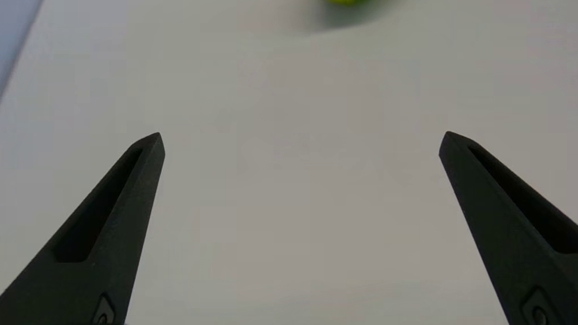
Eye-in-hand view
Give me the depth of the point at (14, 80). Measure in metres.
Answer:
0.360 m
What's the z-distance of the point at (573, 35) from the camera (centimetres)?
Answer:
25.1 cm
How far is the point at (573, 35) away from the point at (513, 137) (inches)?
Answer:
3.7 in
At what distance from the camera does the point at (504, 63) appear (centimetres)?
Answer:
25.1 cm
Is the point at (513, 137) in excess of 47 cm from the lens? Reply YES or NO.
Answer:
NO
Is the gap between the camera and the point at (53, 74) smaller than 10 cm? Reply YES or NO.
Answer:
NO
